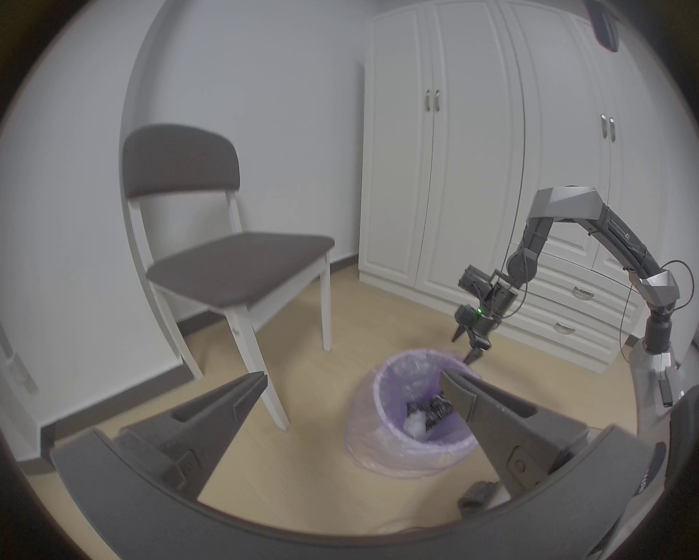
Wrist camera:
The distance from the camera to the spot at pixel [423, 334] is 80cm.
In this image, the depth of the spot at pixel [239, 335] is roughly 26cm.
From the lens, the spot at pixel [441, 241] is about 84cm away.
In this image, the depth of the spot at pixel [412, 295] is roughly 106cm.
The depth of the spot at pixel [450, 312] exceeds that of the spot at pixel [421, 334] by 12cm.
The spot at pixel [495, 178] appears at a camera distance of 59cm.
